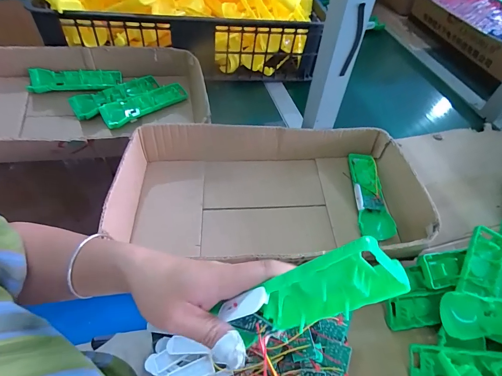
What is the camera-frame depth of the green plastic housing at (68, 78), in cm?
59.4
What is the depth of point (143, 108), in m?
0.579
